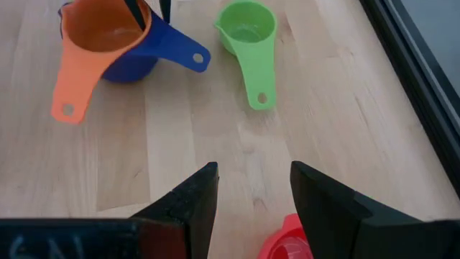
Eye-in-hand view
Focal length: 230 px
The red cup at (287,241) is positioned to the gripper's right.
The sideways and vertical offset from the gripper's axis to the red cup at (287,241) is 0.033 metres to the right and 0.086 metres down.
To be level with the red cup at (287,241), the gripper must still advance 0.041 metres.
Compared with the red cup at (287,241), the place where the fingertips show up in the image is higher.
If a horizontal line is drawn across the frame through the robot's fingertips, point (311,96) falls above it.
